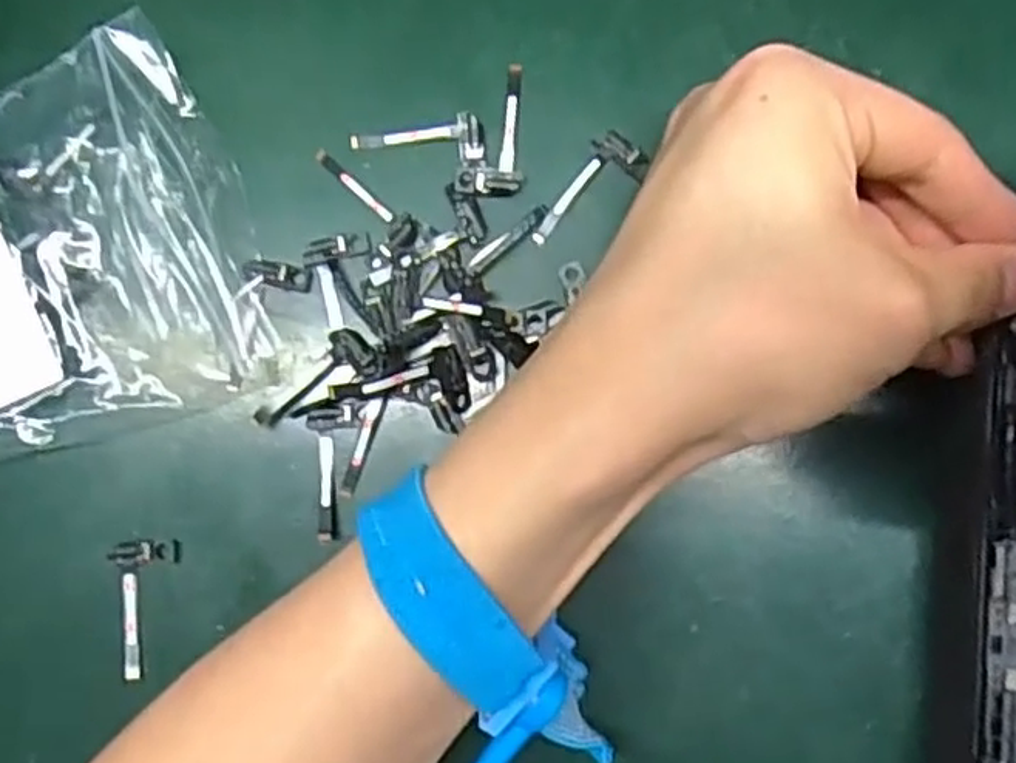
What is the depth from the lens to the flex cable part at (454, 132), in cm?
26.6
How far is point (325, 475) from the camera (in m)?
0.260
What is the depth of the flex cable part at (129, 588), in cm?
26.3
